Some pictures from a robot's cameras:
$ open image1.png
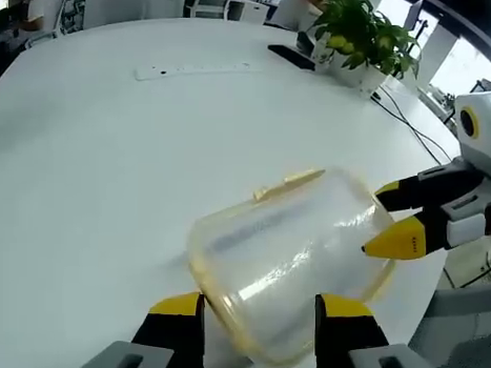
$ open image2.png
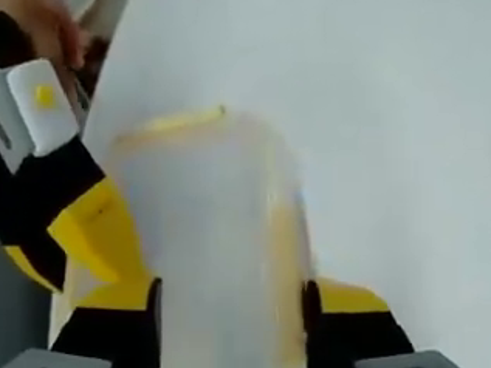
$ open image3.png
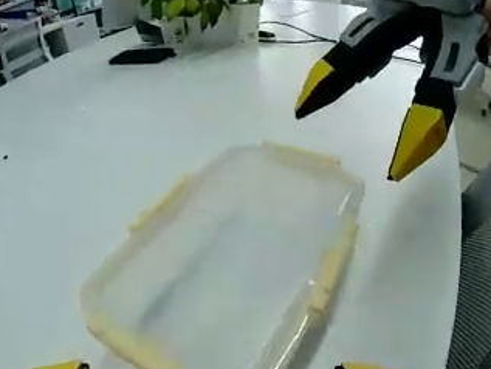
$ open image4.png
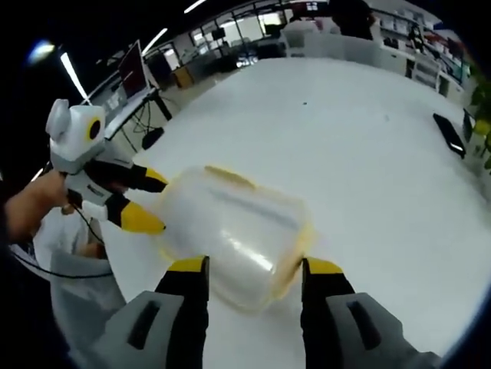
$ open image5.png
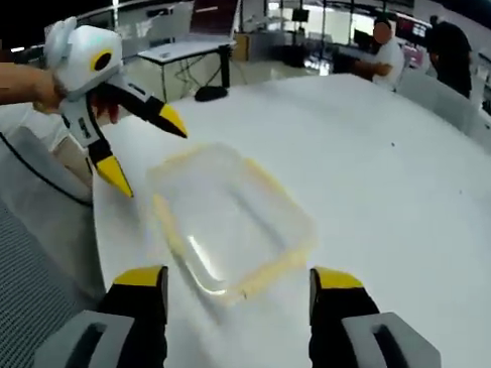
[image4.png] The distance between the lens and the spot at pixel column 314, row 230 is 18 centimetres.
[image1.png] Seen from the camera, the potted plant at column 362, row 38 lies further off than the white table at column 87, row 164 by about 28 centimetres.
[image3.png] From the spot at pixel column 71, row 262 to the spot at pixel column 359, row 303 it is 23 centimetres.
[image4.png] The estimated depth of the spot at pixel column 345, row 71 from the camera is 44 centimetres.
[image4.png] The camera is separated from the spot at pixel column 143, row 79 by 42 centimetres.
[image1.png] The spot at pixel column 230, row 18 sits 264 centimetres from the camera.
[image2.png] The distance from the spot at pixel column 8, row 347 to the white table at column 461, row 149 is 39 centimetres.
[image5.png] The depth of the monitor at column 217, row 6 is 57 centimetres.
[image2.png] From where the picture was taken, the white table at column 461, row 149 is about 18 centimetres away.
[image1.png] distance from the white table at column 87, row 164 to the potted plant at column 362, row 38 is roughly 72 centimetres
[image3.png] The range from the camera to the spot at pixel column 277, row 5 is 147 centimetres.
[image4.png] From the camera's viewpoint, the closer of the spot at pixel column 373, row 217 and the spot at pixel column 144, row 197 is the spot at pixel column 373, row 217.
